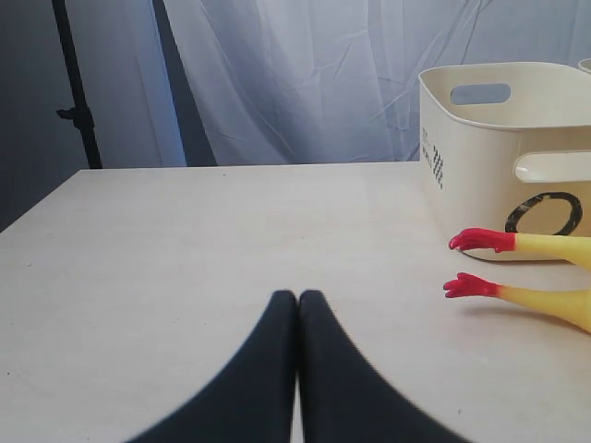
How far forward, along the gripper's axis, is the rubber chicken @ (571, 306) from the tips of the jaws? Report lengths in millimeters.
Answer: Around 197 mm.
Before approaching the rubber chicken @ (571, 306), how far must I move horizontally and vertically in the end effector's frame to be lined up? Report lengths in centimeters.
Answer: 20.8 cm right, 12.6 cm down.
